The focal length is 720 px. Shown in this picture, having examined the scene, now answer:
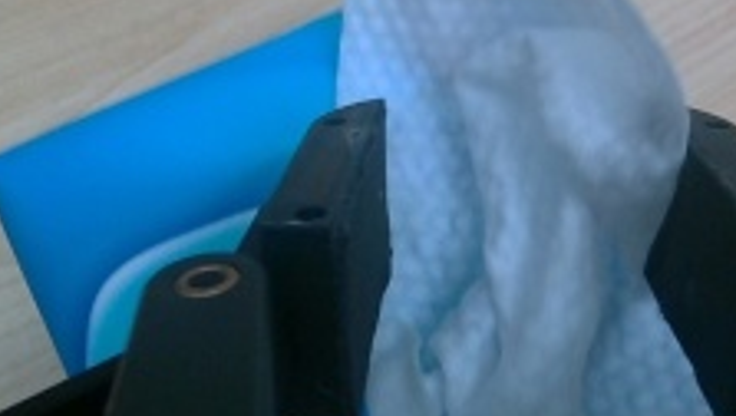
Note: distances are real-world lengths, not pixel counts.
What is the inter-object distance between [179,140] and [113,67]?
9.7 centimetres

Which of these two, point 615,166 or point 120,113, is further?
point 120,113

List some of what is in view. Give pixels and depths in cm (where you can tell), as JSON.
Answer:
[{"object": "blue wipe pack", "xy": [140, 173], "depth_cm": 12.6}, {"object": "white wipe", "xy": [493, 74]}]

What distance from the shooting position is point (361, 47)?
0.417 ft

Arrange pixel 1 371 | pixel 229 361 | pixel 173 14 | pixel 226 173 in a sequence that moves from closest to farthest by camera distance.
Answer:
1. pixel 229 361
2. pixel 226 173
3. pixel 1 371
4. pixel 173 14

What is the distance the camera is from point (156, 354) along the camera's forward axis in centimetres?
6.5

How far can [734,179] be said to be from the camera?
78 millimetres

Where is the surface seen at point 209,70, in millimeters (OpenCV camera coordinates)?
(-30, -27, 140)

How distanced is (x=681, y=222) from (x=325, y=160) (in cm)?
4.6

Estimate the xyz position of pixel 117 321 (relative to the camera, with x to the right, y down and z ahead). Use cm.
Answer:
(-3.6, 1.6, 11.2)

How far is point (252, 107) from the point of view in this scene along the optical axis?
0.130 meters

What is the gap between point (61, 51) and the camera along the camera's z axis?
215 mm

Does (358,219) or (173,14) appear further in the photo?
(173,14)

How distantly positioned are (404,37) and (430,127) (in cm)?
1.7

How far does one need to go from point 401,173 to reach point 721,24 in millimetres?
136

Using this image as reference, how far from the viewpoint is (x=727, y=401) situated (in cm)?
7.7

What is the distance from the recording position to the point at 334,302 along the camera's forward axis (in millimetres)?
78

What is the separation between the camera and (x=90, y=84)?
0.211 m
